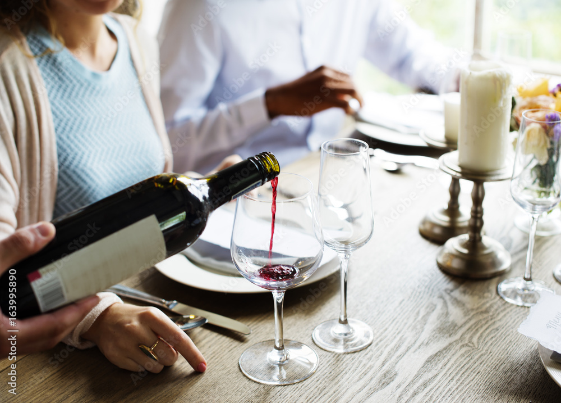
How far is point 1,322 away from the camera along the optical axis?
1.51 ft

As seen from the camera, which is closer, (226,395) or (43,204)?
(226,395)

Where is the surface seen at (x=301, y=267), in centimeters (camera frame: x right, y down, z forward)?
(3, 8, 58)

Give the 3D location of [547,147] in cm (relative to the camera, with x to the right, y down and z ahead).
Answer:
(38, -8, 69)

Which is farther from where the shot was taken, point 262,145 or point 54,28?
point 262,145

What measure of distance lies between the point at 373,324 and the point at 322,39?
4.90 ft

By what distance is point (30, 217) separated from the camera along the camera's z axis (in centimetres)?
108

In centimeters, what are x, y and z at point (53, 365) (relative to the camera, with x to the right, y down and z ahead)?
(-30, 21, 64)

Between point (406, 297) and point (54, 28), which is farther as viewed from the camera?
point (54, 28)

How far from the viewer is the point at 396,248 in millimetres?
900

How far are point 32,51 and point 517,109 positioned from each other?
990mm

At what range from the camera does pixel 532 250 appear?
79cm

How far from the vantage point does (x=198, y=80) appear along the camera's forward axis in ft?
5.36

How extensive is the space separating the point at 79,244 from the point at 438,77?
66.6 inches

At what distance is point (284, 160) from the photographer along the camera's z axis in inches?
70.9

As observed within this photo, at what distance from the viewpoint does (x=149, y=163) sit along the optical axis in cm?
128

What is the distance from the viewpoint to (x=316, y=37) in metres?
1.92

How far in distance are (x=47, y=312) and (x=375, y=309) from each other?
1.48 ft

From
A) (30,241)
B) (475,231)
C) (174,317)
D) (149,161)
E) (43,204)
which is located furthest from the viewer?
(149,161)

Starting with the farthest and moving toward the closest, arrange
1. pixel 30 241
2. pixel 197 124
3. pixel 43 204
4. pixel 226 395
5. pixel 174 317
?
pixel 197 124
pixel 43 204
pixel 174 317
pixel 226 395
pixel 30 241

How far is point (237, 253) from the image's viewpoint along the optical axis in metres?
0.58

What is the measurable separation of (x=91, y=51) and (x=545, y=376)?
116 cm

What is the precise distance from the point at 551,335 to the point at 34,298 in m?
0.58
